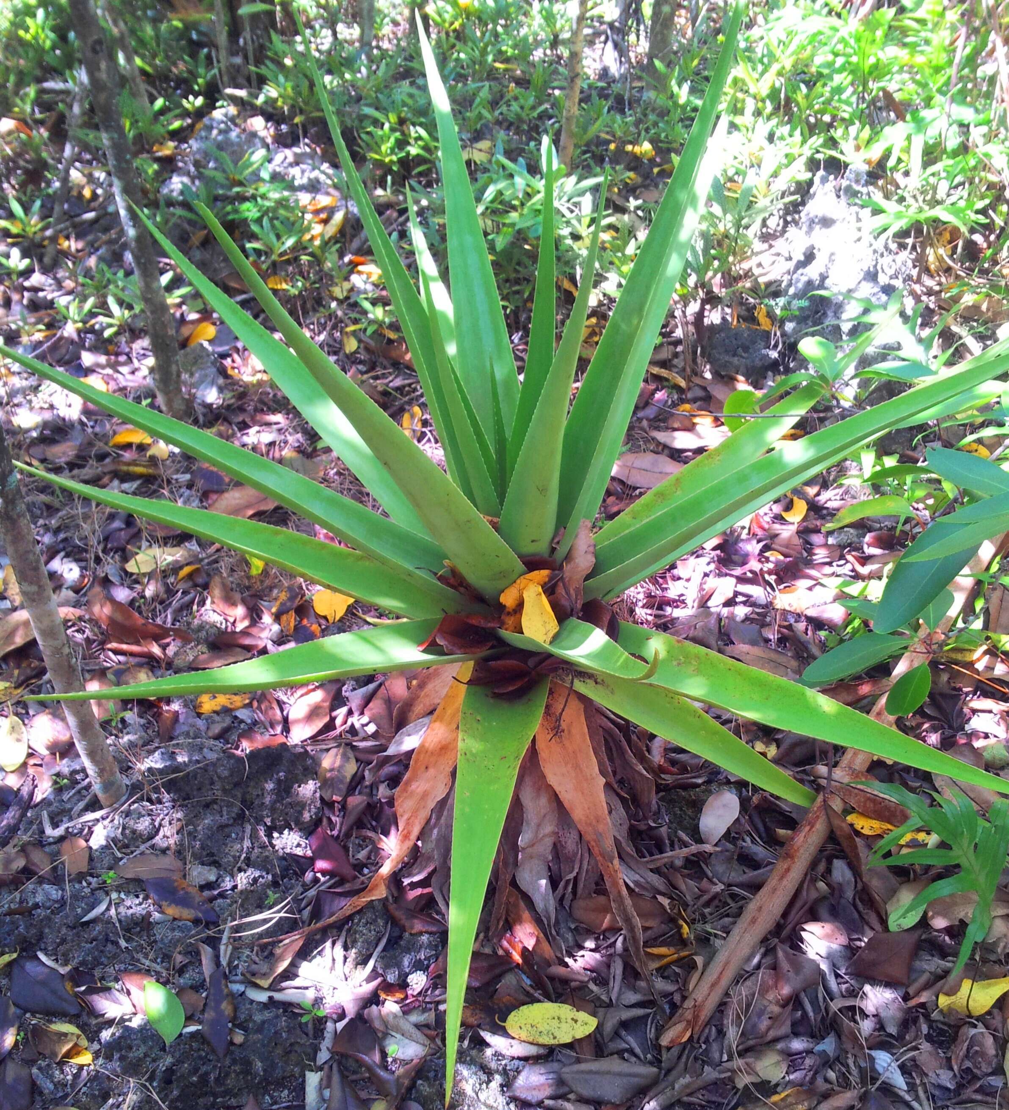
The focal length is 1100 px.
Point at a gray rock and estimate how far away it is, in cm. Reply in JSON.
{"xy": [837, 261], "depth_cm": 171.5}
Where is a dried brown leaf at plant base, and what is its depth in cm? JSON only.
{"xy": [585, 801], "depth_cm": 107.7}
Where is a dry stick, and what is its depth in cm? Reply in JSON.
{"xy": [806, 840], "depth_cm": 114.7}
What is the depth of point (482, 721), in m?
1.042
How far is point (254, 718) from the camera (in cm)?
139.2
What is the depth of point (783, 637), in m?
1.430
